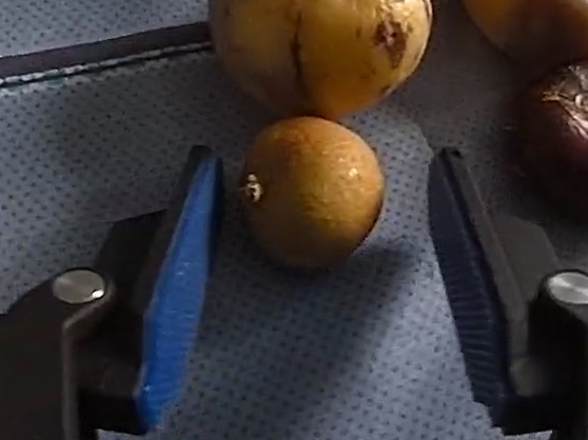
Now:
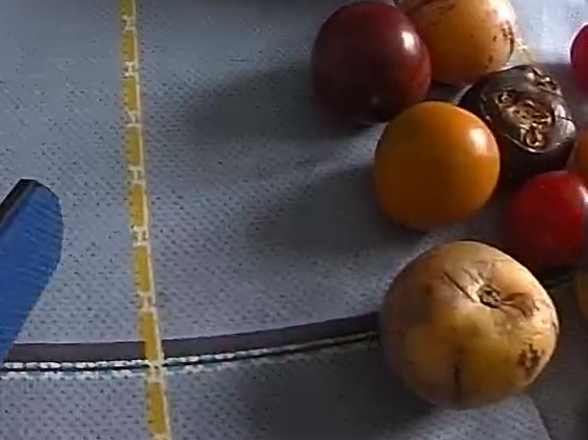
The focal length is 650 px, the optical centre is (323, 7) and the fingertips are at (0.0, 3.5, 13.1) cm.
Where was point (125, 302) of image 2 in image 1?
out of view
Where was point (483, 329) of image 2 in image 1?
out of view
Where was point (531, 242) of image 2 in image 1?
out of view
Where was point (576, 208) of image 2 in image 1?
out of view
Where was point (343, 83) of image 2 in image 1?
out of view
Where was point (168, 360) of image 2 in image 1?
out of view
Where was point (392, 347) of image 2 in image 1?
[221, 37]
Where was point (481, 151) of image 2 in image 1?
out of view
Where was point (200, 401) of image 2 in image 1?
[3, 131]
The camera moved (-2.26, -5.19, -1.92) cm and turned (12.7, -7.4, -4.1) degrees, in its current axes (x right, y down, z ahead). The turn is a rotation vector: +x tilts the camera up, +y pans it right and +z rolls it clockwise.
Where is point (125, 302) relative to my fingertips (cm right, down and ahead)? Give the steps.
In image 1: out of view, so can't triangulate
Depth ≈ 15.7 cm
Right of the camera ≈ -5.4 cm
Down from the camera ≈ 8.0 cm
From the fingertips = (right, down, depth) - fingertips = (-5.4, 8.0, 15.7) - (0.0, 3.5, 13.1) = (-5.4, 4.5, 2.6) cm
Between the fingers? no
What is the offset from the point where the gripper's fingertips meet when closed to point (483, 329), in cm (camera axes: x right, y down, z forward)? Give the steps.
In image 1: out of view, so can't triangulate
Depth ≈ 13.7 cm
Right of the camera ≈ 3.8 cm
Down from the camera ≈ 7.6 cm
From the fingertips = (right, down, depth) - fingertips = (3.8, 7.6, 13.7) - (0.0, 3.5, 13.1) = (3.8, 4.1, 0.6) cm
Between the fingers? no
